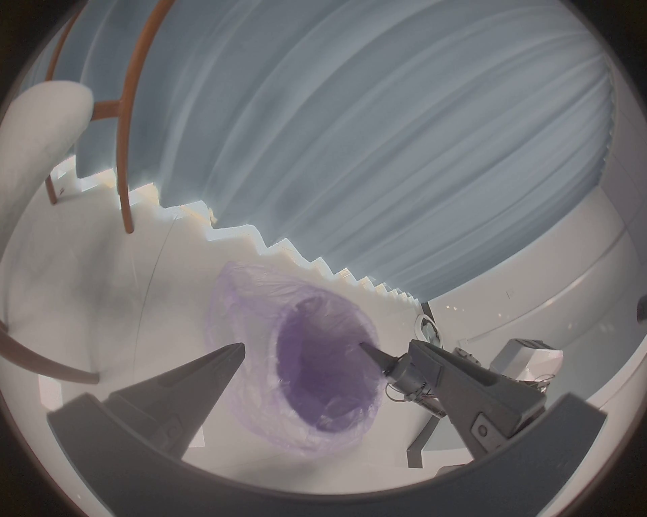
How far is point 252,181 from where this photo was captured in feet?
1.51

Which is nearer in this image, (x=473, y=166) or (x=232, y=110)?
(x=232, y=110)

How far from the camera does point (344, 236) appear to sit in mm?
712

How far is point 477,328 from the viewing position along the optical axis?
4.670 feet

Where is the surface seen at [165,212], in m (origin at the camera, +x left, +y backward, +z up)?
(0.553, -0.472, 0.164)

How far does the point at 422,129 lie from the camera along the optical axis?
42.6cm

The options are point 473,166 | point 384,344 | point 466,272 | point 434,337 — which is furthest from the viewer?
point 434,337

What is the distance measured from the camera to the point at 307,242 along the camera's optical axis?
79.2 centimetres

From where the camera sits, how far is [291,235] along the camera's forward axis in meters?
0.80

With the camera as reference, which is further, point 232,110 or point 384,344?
point 384,344

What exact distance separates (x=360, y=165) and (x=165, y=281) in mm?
650

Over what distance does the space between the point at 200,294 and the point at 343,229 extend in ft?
1.84

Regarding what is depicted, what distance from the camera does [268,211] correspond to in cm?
63.5

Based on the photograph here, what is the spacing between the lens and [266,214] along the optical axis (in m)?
0.65

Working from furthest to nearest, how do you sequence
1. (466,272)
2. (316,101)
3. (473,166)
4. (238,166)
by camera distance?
(466,272), (473,166), (238,166), (316,101)

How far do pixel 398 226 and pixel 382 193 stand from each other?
20.1 cm

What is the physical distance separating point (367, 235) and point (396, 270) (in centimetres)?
44.2

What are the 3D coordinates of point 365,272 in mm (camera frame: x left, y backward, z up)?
(-253, -1043, -81)

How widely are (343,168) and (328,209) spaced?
0.23m

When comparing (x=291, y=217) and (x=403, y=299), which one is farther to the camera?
(x=403, y=299)

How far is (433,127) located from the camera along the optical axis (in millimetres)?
410

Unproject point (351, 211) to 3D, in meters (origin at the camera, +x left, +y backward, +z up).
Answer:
(-0.109, -0.652, 0.180)

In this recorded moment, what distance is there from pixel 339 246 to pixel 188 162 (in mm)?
700
